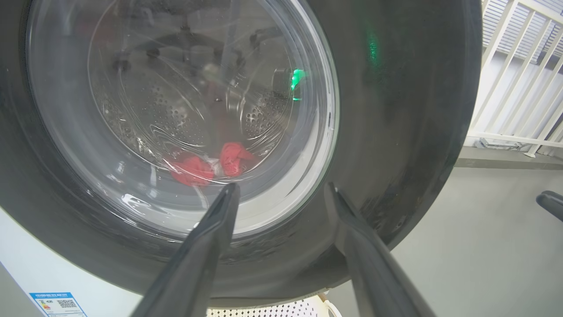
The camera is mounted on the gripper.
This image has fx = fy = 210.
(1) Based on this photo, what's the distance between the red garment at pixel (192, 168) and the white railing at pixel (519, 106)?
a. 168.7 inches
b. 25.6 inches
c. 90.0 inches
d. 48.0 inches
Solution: c
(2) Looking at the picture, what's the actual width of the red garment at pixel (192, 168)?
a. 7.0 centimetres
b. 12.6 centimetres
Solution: a
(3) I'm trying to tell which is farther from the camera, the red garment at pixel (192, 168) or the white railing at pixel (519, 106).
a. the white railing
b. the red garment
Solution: a
